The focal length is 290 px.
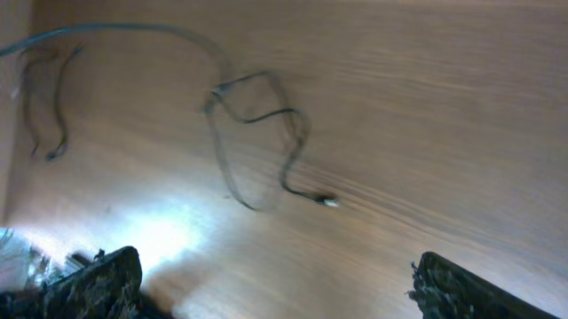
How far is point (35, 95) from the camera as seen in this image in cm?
75.2

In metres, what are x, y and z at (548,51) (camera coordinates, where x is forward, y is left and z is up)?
(0.302, -0.283, 0.114)

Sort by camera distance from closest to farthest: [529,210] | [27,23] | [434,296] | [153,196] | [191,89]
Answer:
[434,296] < [529,210] < [191,89] < [153,196] < [27,23]

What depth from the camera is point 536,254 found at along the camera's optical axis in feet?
1.00

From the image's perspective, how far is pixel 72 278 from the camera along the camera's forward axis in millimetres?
68

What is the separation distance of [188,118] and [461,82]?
0.42 metres

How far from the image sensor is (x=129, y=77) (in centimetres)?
59.1

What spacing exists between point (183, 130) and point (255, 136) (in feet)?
0.50

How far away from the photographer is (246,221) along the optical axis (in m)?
0.47

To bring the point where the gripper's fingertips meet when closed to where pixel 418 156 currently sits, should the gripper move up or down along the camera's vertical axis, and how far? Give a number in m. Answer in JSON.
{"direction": "up", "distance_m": 0.038}

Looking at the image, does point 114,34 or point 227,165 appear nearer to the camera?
point 227,165

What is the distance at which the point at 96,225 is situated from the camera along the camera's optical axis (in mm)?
637

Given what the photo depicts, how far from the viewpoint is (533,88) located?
0.31 metres

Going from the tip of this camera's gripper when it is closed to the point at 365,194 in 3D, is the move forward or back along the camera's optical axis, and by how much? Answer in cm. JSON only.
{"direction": "forward", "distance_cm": 28.9}

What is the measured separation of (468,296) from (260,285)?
425 millimetres

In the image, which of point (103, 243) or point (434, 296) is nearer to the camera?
point (434, 296)

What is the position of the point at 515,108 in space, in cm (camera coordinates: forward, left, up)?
(31.4, -25.7, 5.6)

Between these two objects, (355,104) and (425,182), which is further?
(355,104)

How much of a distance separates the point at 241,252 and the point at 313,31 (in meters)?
0.36

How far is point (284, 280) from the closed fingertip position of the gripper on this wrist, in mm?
372

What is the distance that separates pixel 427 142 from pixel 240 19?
1.129ft

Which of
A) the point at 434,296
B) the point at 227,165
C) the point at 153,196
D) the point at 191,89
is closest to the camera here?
the point at 434,296

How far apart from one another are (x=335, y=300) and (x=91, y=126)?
0.62 meters

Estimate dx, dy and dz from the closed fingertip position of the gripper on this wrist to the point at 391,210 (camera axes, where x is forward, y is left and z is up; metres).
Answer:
(0.274, -0.142, -0.031)

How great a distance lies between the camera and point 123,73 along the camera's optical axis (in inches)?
23.62

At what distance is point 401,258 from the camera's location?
0.36 meters

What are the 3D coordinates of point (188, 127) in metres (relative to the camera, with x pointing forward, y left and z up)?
(0.520, 0.168, 0.058)
